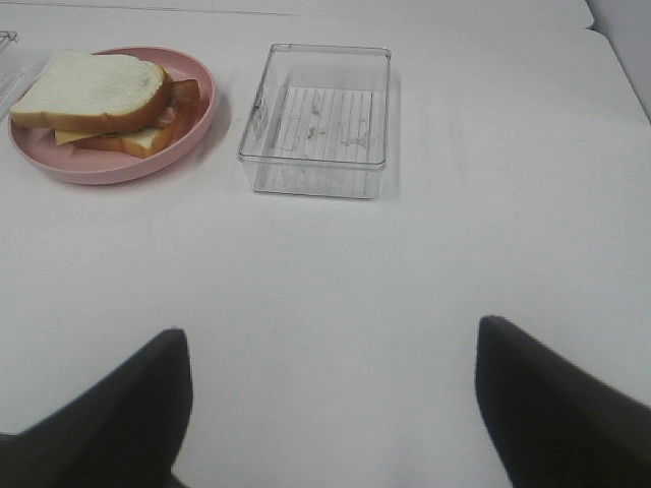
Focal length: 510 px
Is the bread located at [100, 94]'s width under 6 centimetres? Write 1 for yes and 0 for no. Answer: 0
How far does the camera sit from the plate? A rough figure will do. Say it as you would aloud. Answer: Fifty-one centimetres.
